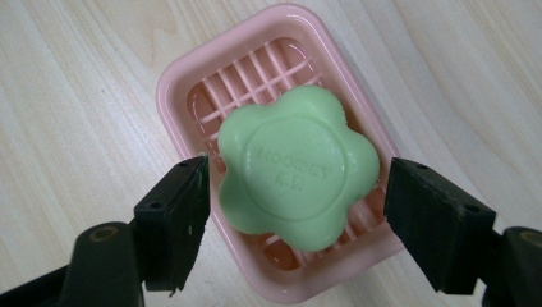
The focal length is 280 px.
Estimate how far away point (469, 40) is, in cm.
14.9
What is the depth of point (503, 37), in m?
0.147
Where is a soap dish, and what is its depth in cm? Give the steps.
Position in the image: (275, 54)
Edge pixels: (222, 33), (354, 275)
Size in pixels = √((354 - 222)² + (275 - 33)²) = 276 px
Actual size ≈ 12.1 cm
Distance = focal length × actual size / size in pixels = 280 × 12.1 / 276 = 12.3 cm
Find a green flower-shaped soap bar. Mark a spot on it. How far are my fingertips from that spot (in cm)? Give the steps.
Where the fingertips would meet: pixel (292, 169), depth ≈ 11.2 cm
Green flower-shaped soap bar: pixel (302, 163), depth ≈ 10.3 cm
Ahead = object depth - fingertip depth = 10.3 - 11.2 = -0.9 cm
Right of the fingertips ≈ 0.3 cm
Down from the fingertips ≈ -0.3 cm
Straight-line distance = √(ahead² + right² + down²) = √((-0.9)² + 0.3² + (-0.3)²) = 1.0 cm
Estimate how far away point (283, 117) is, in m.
0.105
